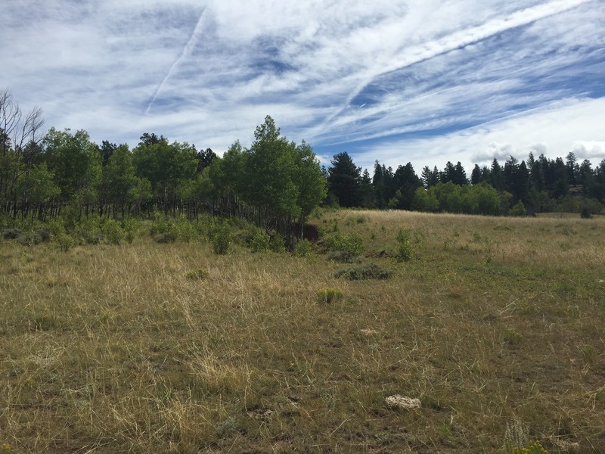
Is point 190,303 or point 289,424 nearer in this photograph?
point 289,424

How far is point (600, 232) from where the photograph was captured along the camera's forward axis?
26141 millimetres

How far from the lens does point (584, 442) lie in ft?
10.7

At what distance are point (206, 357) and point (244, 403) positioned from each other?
1.00 metres

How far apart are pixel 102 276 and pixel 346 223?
25902 millimetres

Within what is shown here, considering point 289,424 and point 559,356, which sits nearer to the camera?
point 289,424

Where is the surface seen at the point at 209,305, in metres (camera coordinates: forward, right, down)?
(7.39, -1.83, 1.54)

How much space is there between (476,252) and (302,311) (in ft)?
46.0

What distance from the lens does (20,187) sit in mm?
28266

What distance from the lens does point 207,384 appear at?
13.9ft

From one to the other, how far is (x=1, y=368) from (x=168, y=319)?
236 cm

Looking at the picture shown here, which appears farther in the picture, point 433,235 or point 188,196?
point 188,196

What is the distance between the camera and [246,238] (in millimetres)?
23953

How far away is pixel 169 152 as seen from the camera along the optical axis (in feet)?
131

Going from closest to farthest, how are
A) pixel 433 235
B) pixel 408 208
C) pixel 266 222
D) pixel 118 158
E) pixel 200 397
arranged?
pixel 200 397
pixel 433 235
pixel 266 222
pixel 118 158
pixel 408 208

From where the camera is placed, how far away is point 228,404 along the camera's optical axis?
3930 millimetres

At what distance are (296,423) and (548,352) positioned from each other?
3859mm

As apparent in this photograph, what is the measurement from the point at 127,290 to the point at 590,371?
27.0 feet

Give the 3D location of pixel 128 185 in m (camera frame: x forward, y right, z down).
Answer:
(38.69, -17.99, -4.25)

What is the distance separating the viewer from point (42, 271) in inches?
418

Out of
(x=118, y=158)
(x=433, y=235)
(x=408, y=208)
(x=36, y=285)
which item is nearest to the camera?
(x=36, y=285)

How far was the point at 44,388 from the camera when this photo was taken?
4.24 meters

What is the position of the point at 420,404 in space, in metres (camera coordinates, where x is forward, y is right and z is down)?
(3.89, 1.22, 1.84)
